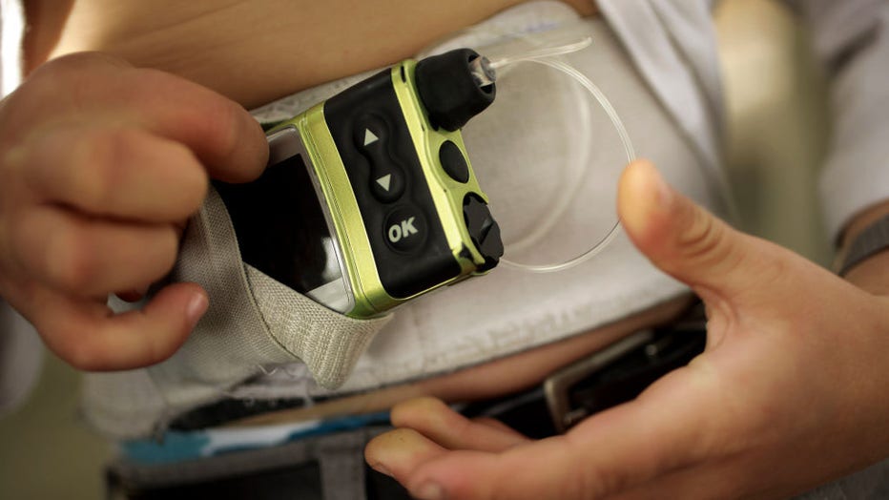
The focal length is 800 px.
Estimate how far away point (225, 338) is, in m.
0.199
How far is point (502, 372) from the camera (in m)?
0.234
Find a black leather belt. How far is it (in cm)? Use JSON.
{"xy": [599, 378], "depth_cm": 23.6}
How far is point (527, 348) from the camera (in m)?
0.229
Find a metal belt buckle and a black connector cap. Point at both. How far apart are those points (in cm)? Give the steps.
Metal belt buckle: at (582, 372), depth ≈ 23.2 cm
Black connector cap: at (454, 88), depth ≈ 17.2 cm
Difference across the image ≈ 7.9 cm
Depth difference = 23.2 − 17.2 = 6.0 cm
Distance = √(difference across the image² + depth difference²) = √(7.9² + 6.0²) = 9.9 cm
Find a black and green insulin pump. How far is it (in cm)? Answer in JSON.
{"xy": [373, 189], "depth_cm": 18.1}
